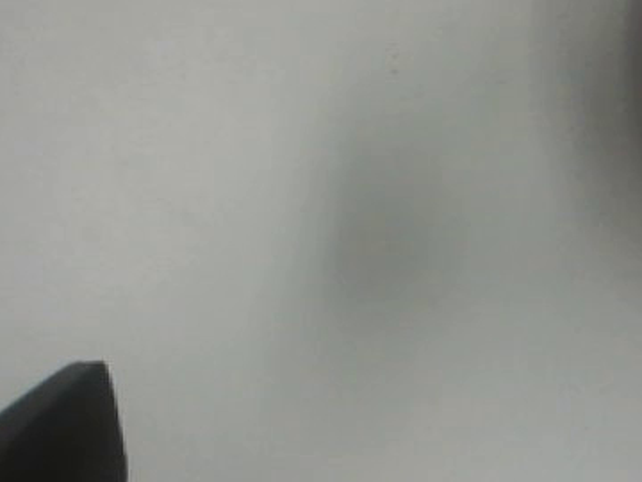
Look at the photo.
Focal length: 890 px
**Question:** Is the camera more than 46 cm away from point (553, 45)?
**Answer:** Nope.

**Question:** distance from camera to point (521, 127) (cm)? Tell me briefly.
**Answer:** I'd say 20.9 cm.

**Question:** Taking depth into account, what's the distance between point (100, 357) and point (553, 45) (cm)? Tell me briefly.
**Answer:** approx 13.2 cm

**Question:** Estimate how far point (534, 345) lies from point (95, 229) in the physical scene. Answer in cm. Tell me briefly.
**Answer:** About 11.0 cm, straight-line.

**Question:** How far is point (220, 459) to point (521, 127) (cm)? Tell me briefly.
**Answer:** I'd say 11.0 cm.

